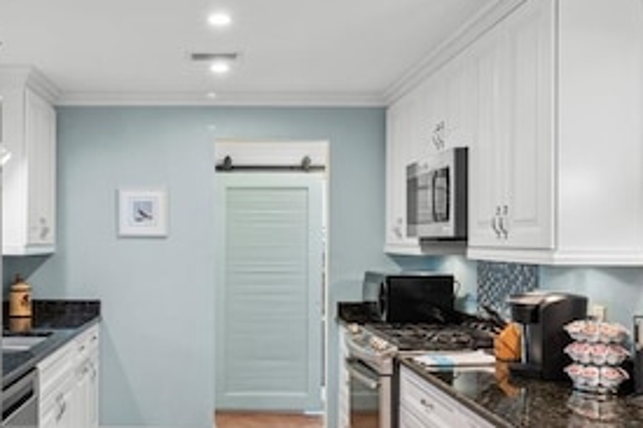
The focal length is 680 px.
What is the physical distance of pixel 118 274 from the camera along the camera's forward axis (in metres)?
4.67

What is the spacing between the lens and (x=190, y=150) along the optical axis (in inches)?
188

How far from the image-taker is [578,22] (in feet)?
8.76

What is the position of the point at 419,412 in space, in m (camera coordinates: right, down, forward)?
(0.39, 0.84, 2.92)

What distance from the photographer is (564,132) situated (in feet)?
8.73

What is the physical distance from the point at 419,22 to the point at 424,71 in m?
0.76

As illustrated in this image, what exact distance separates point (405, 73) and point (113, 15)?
76.4 inches

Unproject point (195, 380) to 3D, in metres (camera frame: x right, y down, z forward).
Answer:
(-0.92, 1.20, 4.71)

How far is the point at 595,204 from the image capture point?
2.65 metres

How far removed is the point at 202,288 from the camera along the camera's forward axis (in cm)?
476

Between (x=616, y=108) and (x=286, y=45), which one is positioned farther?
(x=286, y=45)

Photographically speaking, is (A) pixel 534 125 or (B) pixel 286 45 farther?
(B) pixel 286 45

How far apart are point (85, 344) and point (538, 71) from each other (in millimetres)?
2982

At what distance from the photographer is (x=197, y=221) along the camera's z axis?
478 cm

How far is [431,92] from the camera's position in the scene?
4038 mm

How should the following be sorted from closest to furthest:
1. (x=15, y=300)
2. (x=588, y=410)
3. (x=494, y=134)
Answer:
(x=588, y=410) < (x=494, y=134) < (x=15, y=300)

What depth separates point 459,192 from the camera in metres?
3.50

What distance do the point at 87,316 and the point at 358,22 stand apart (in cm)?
264

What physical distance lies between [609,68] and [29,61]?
291 cm

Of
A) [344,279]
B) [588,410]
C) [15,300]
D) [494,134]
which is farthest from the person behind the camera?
[344,279]

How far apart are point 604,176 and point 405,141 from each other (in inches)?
76.4

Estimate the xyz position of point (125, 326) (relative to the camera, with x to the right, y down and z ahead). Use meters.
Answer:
(-1.43, 0.81, 4.66)

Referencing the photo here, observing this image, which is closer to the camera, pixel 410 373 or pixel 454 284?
pixel 410 373
